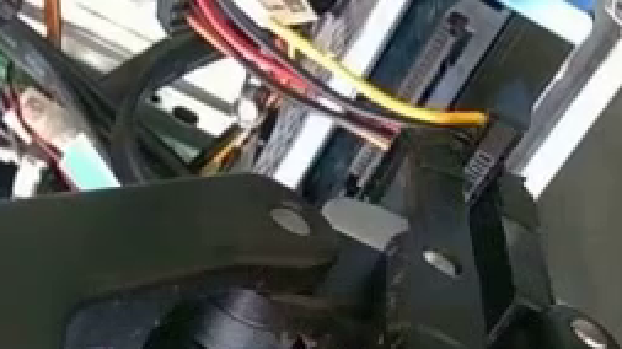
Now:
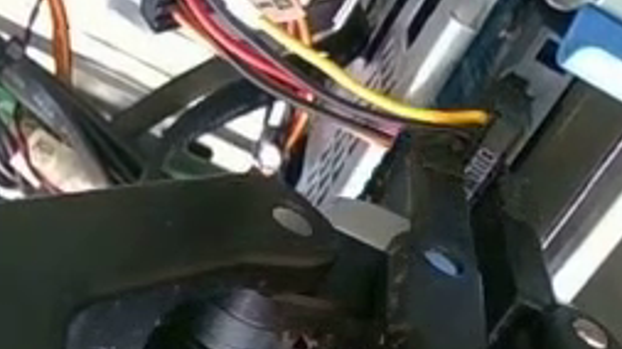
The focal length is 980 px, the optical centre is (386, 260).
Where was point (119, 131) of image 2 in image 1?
[105, 90]
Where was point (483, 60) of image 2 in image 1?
out of view
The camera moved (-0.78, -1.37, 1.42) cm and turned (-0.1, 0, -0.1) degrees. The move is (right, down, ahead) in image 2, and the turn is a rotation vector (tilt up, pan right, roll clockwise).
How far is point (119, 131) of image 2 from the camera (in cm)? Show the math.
Match in image 1: (105, 90)
Lens distortion: small
With the camera's turn undone = (105, 90) rotated by (0.1, 0, 0.1) degrees = (105, 88)
Shift in y = 88 − 131 = -43 px
Pixels from centre = 88 − 260 = -172 px
Depth = (focal length × move down − pixels from centre × move ahead) ÷ shift = (980 × (-1.37) − (-172) × 1.42) ÷ (-43) = (-1342.6 − (-244.24)) ÷ (-43) = -1098.36 ÷ (-43) = 25.5 cm
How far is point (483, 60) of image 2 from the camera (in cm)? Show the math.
Match in image 1: out of view, so can't triangulate
Depth ≈ 15.5 cm
